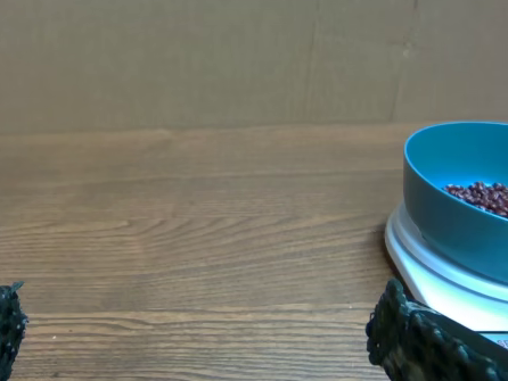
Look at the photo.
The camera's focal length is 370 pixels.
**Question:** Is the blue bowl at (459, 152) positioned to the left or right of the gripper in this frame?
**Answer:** right

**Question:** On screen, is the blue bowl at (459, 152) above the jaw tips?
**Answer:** yes

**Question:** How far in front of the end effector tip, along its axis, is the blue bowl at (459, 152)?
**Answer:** approx. 25 cm

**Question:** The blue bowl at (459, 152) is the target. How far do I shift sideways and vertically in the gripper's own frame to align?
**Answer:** right: 24 cm, down: 6 cm

